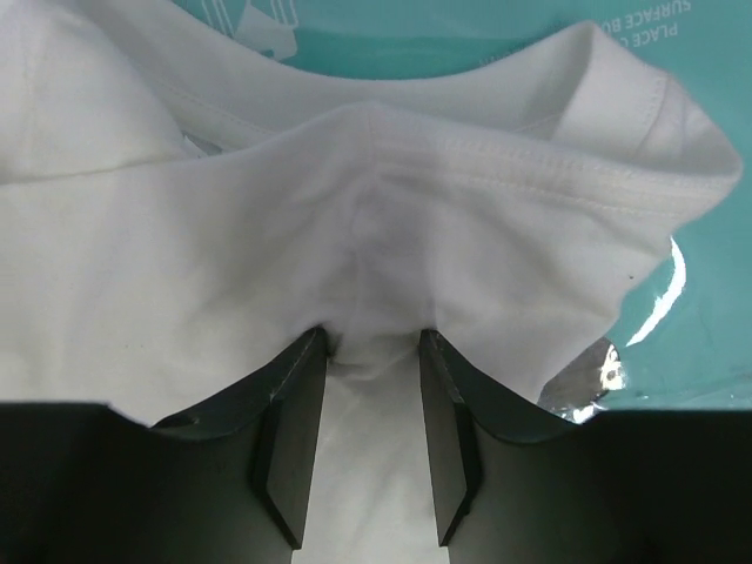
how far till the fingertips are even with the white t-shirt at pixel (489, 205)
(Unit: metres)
0.02 m
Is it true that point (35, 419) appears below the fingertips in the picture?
yes
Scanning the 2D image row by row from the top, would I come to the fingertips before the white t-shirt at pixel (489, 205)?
no
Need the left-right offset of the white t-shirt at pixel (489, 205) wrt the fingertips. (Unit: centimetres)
3 cm to the right
